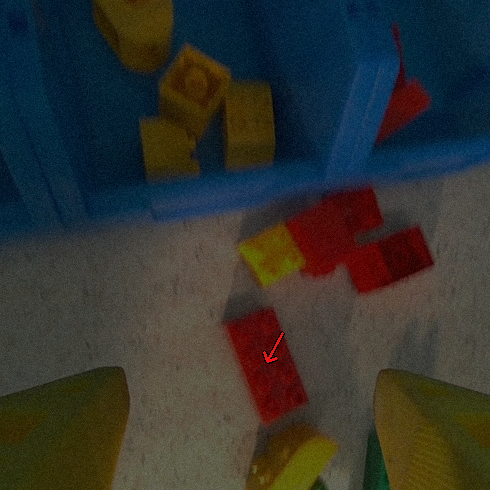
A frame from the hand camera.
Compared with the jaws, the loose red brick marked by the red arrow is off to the right.
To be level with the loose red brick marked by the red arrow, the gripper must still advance 114 millimeters.
